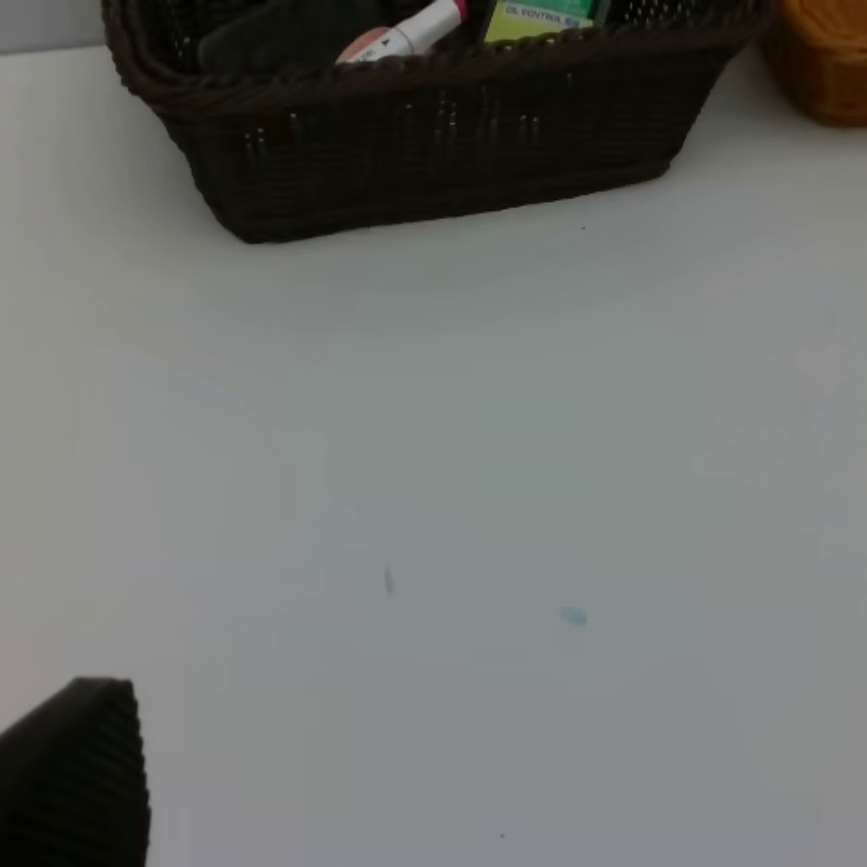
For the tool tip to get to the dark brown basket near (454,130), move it 0.013 m to the left, 0.009 m up and 0.413 m forward.
